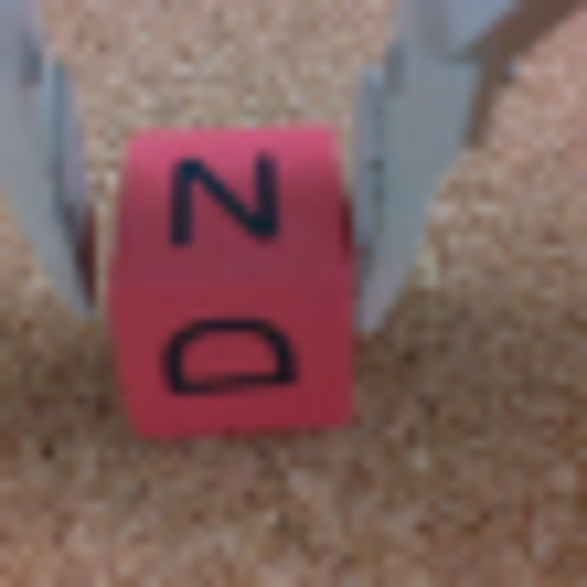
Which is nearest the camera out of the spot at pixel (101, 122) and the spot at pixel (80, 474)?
the spot at pixel (80, 474)
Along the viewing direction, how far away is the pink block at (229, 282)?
approximately 0.164 metres
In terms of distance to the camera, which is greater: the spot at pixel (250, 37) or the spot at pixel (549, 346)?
the spot at pixel (250, 37)
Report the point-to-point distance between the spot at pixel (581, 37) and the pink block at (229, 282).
approximately 0.132 metres
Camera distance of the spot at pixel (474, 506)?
approximately 0.170 metres
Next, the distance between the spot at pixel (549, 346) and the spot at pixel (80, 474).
approximately 0.080 metres
